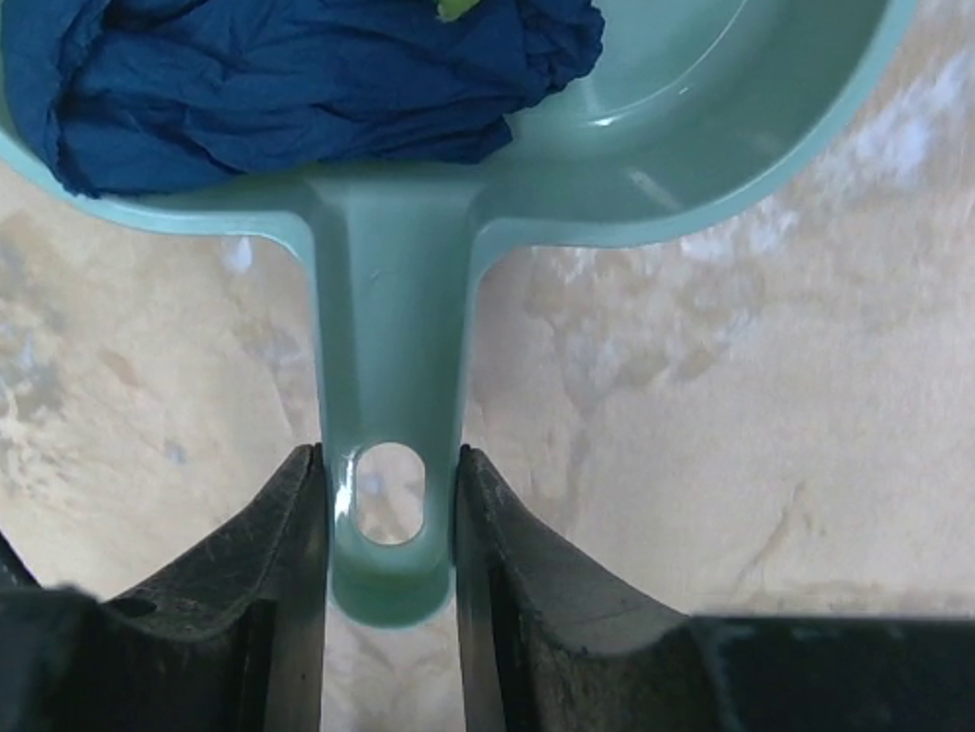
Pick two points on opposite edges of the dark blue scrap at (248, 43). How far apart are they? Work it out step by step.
True size ~ 8.4 cm
Edge pixels: (2, 43), (600, 43)
Apparent size = 600 - 2 = 598 px
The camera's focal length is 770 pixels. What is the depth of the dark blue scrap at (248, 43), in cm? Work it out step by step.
Distance from the camera = focal length * true size / apparent size = 770 * 8.4 / 598 = 10.8 cm
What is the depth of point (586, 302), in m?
0.17
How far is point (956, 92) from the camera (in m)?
0.13
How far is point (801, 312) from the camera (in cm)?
16.6
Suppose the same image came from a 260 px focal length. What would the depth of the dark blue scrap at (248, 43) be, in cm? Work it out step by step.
Distance from the camera = focal length * true size / apparent size = 260 * 8.4 / 598 = 3.7 cm
